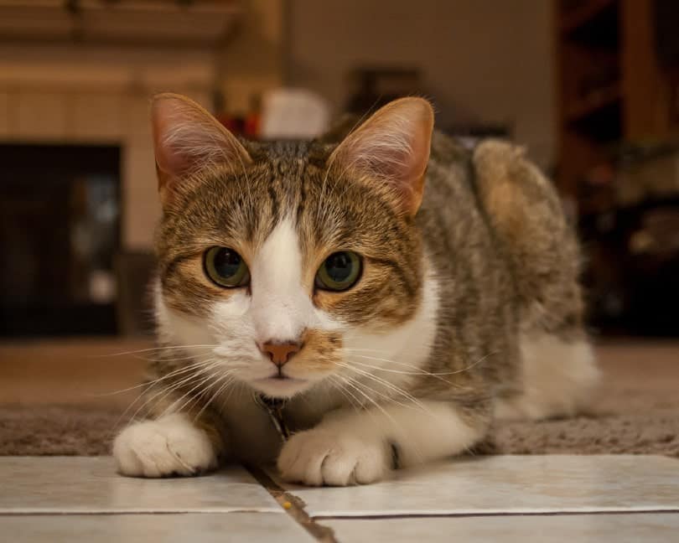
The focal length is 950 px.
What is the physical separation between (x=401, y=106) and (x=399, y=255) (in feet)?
0.62

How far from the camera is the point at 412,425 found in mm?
1188

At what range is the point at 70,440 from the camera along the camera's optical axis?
1.32 metres

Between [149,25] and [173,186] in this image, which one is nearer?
[173,186]

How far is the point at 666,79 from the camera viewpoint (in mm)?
5477

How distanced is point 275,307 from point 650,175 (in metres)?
4.48

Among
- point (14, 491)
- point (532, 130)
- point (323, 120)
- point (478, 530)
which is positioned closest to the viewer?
point (478, 530)

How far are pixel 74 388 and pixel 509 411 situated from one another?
3.83 ft

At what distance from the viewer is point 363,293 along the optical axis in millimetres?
1106

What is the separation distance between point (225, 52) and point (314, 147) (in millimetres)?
5382

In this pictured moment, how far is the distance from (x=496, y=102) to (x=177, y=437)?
238 inches

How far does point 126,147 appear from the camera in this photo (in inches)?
244

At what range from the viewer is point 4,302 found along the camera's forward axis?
6.07 metres

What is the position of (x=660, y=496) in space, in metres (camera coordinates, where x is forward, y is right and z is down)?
(0.97, 0.33, 0.23)

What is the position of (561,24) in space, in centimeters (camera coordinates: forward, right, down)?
(670, 157, -175)

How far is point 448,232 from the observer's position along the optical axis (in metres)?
1.57

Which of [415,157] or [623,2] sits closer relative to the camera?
[415,157]

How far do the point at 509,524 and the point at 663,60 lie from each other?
499cm

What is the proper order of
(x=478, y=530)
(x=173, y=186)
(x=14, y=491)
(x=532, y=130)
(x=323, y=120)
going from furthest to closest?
(x=532, y=130) > (x=323, y=120) > (x=173, y=186) > (x=14, y=491) > (x=478, y=530)

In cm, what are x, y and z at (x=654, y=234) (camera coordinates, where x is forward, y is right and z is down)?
(479, 159, -19)

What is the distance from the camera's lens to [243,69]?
6496 mm

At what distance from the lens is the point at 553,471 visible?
3.77 feet

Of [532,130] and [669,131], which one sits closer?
[669,131]
